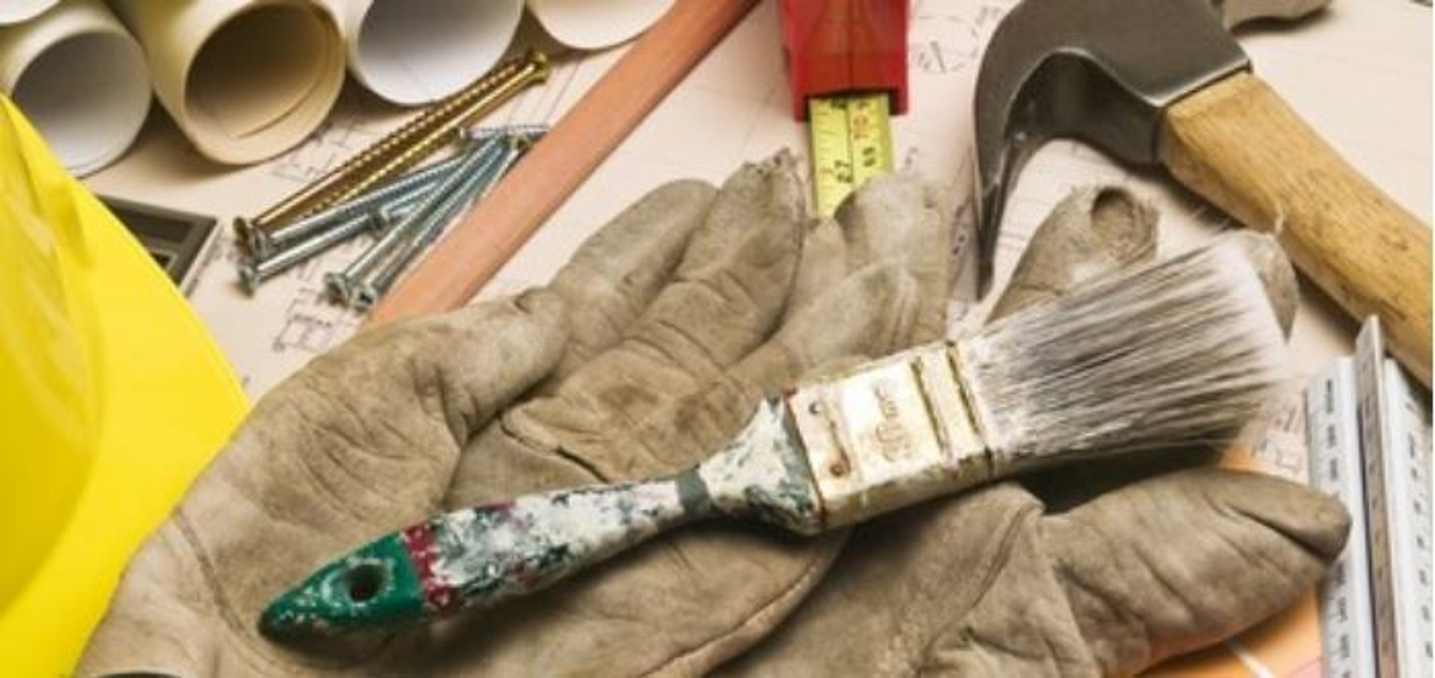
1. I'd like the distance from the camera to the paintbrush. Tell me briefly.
About 0.659m.
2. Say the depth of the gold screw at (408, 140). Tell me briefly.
Somewhere near 0.832m.
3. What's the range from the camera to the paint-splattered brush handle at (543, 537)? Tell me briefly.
The depth is 0.643m.
